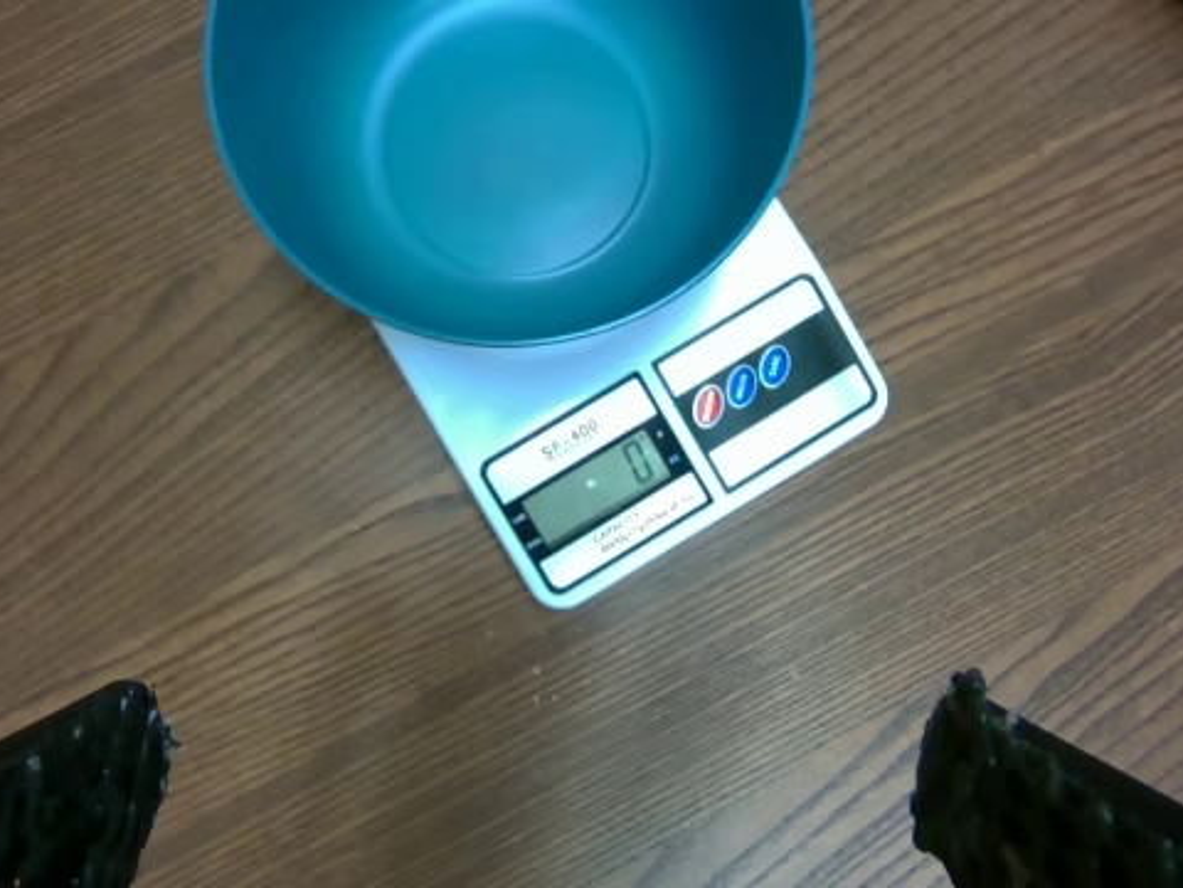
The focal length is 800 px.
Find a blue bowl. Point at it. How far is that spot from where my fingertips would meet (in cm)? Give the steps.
Where the fingertips would meet: pixel (547, 729), depth ≈ 9.5 cm
Blue bowl: pixel (511, 159), depth ≈ 28.1 cm
Forward = object depth - fingertip depth = 28.1 - 9.5 = 18.6 cm
Right of the fingertips ≈ -1.5 cm
Down from the fingertips ≈ -13.4 cm
Total distance = √(forward² + right² + down²) = √(18.6² + (-1.5)² + (-13.4)²) = 23.0 cm
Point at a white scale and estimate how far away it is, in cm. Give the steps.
Location: (627, 430)
Opposite edges: (463, 474), (820, 269)
Apparent size = √((820 - 463)² + (474 - 269)²) = 412 px
True size ≈ 15.1 cm
Distance = focal length · true size / apparent size = 800 · 15.1 / 412 = 29.3 cm
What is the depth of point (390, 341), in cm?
29.4
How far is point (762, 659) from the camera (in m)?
0.303
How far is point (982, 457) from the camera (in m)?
0.309
